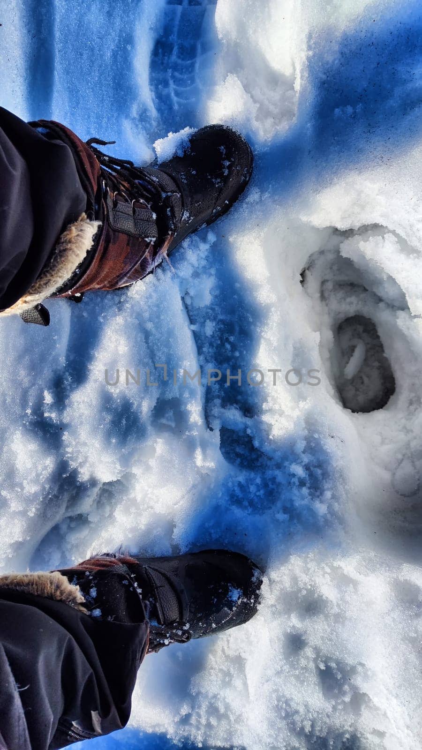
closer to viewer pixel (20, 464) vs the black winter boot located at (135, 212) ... black winter boot located at (135, 212)
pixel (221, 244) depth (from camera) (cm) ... 61.3
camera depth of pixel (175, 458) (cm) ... 60.6
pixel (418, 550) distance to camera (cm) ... 58.0
